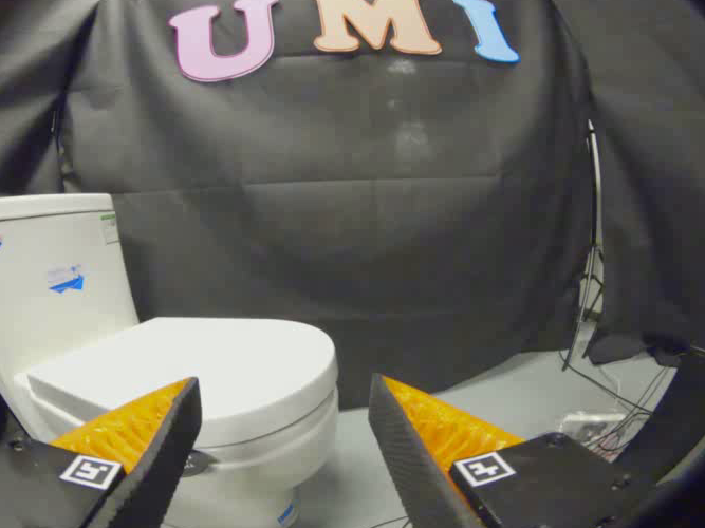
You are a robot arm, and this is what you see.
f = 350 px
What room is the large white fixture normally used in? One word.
Bathroom

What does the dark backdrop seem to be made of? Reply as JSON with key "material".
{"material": "fabric"}

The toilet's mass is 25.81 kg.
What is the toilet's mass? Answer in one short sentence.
The toilet's mass is 25.81 kg.

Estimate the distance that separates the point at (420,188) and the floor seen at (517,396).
~78.6 cm

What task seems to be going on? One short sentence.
A two-fingered gripper seems to be approaching a toilet, perhaps to lift its lid.

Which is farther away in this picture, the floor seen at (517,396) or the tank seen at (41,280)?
The floor

